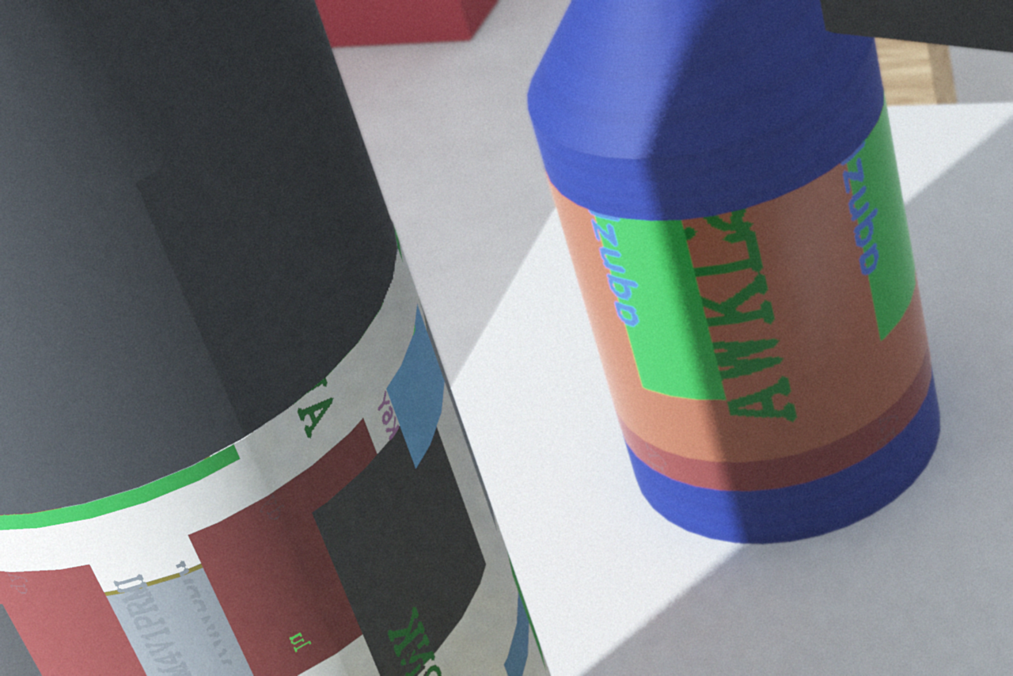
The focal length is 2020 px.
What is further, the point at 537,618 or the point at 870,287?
the point at 537,618

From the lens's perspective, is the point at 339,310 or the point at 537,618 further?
the point at 537,618

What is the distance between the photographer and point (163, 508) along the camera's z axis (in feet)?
0.776

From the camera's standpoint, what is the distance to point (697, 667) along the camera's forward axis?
39.8 cm

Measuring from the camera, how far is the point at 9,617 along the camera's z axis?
24.9cm

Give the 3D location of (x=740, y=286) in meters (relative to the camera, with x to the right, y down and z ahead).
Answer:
(0.044, -0.010, 0.382)

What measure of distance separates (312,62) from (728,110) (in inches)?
5.61

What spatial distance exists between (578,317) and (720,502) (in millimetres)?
98

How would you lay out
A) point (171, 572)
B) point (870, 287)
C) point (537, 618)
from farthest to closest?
1. point (537, 618)
2. point (870, 287)
3. point (171, 572)

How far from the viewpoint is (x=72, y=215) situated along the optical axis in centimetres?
21.5

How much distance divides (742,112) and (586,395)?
12.7cm

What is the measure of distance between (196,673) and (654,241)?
0.157 meters

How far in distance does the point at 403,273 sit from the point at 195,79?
50mm

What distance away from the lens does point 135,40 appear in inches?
8.53

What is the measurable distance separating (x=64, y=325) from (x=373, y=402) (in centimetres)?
4.4

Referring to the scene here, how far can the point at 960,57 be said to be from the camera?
1.887m

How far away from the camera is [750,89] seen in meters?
0.365

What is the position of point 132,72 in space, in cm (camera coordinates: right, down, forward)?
(-4.0, -2.8, 21.6)

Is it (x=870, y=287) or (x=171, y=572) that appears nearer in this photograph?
(x=171, y=572)

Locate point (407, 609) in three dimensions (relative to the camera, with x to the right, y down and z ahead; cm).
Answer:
(-1.3, 3.5, 26.3)

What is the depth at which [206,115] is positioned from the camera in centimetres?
22.1

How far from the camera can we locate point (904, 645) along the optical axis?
15.29 inches

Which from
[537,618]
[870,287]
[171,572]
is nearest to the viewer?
[171,572]
